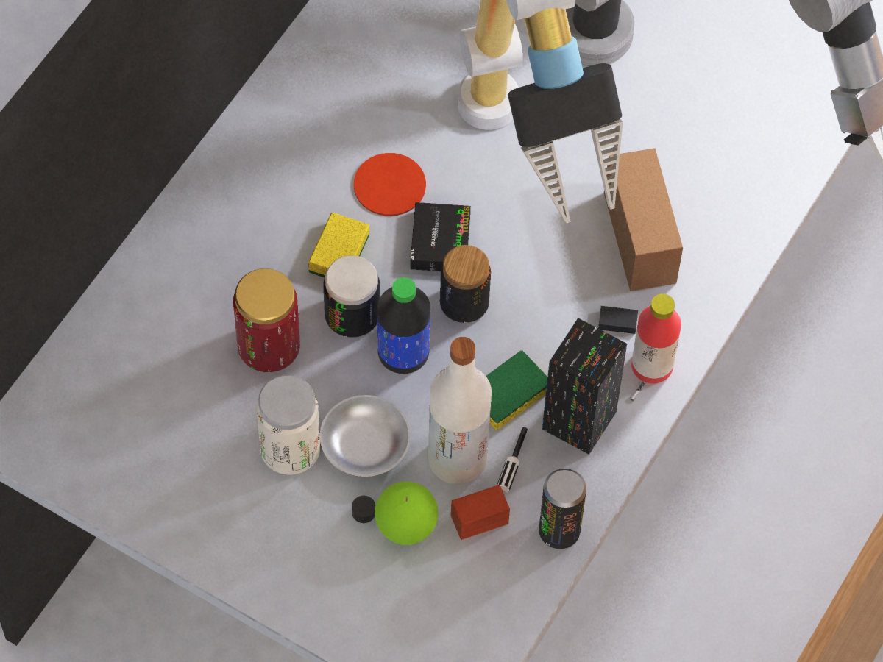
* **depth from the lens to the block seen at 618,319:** 3.7 metres
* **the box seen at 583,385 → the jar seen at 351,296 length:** 0.3 metres
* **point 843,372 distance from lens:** 4.4 metres
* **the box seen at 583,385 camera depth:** 3.4 metres
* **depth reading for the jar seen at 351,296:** 3.6 metres
